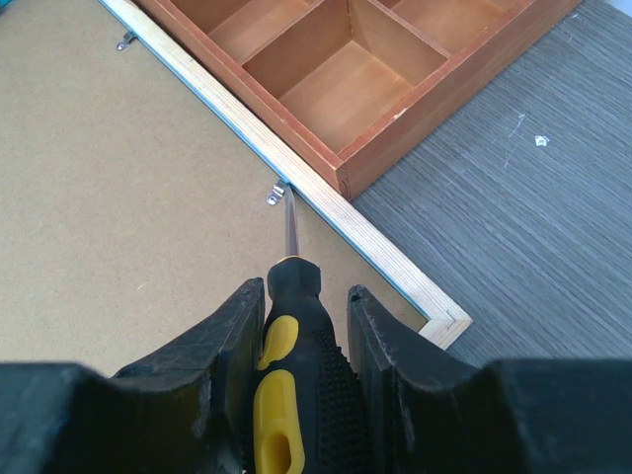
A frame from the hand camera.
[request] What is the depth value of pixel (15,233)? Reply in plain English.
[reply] The estimated depth of pixel (15,233) from the camera is 272 mm.
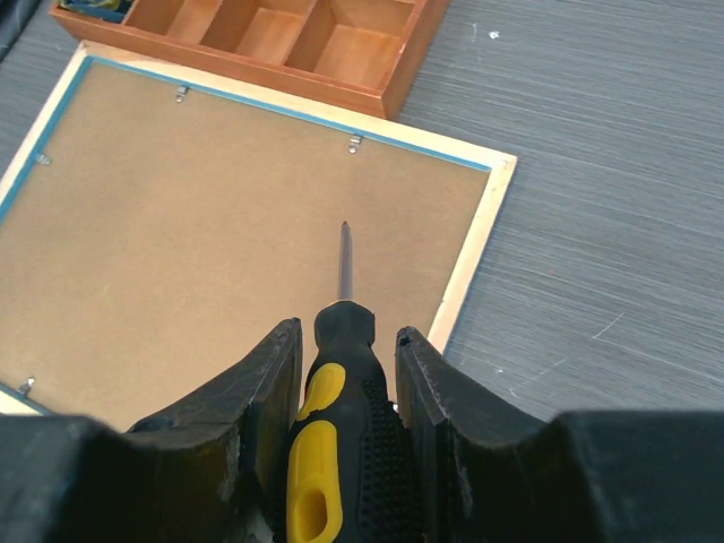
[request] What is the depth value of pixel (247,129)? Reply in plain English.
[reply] The estimated depth of pixel (247,129) from the camera is 426 mm.
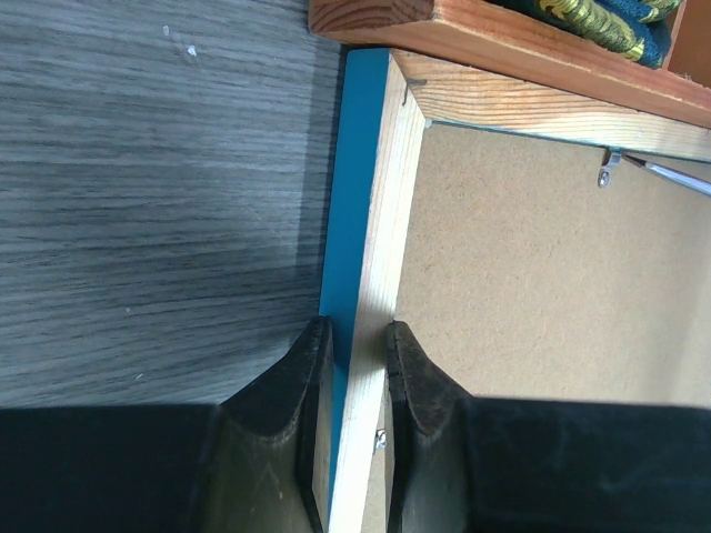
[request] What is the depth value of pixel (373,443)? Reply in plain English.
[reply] The estimated depth of pixel (373,443) from the camera is 163 mm.
